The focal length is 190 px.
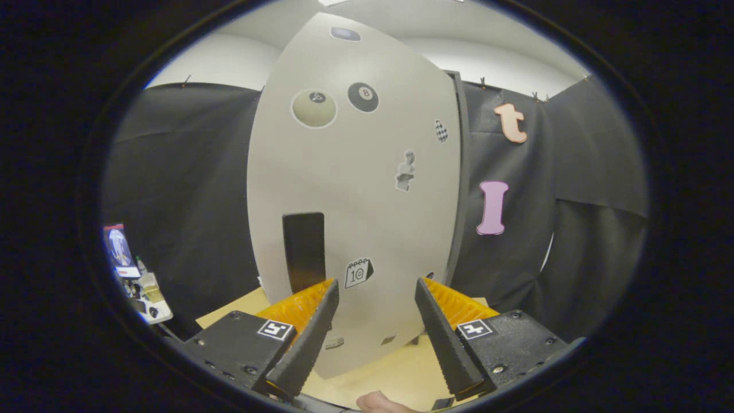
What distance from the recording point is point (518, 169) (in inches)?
26.57

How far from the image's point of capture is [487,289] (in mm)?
827

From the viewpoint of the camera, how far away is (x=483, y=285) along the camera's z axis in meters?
0.834

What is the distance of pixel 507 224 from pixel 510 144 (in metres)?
0.454

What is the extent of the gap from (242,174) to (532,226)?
165.3 centimetres

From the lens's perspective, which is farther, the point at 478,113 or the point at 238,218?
the point at 238,218

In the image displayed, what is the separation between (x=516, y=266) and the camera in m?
0.751

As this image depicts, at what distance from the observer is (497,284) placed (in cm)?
80.3

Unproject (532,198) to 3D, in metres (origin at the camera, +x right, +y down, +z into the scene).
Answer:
(0.793, -0.087, 0.675)

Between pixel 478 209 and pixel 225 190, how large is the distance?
1346mm

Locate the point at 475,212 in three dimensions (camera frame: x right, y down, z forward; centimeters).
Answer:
(48.5, -0.8, 79.6)

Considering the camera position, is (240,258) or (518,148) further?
(240,258)

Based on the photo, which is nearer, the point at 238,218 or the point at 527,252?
the point at 527,252

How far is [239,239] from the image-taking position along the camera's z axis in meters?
0.927

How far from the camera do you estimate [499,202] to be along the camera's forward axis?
745 mm

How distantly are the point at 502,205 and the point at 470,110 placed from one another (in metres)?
0.560

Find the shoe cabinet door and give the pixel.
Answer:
[355,189]

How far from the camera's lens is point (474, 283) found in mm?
849
